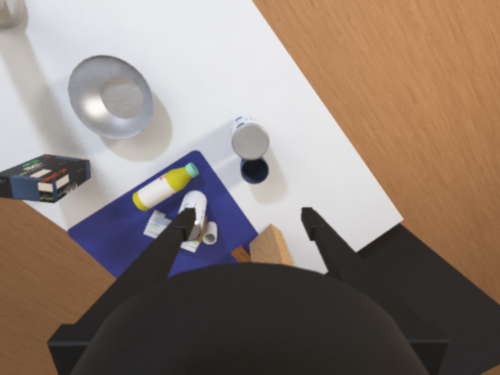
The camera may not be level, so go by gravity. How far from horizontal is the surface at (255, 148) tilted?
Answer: 0 deg
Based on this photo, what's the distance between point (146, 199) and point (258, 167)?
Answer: 25.2 cm
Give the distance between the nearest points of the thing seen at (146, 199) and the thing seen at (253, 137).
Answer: 10.3 cm
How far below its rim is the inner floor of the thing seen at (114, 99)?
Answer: 4.8 cm
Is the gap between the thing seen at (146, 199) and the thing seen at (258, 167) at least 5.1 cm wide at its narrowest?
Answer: Yes
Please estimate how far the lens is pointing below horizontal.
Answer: 67 deg
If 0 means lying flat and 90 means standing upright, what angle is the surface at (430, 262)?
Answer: 90 deg
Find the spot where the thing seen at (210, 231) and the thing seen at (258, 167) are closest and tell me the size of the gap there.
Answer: 15.0 cm
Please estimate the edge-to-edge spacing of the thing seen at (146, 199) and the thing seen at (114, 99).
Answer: 9.8 cm
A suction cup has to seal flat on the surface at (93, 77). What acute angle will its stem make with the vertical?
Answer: 48 deg
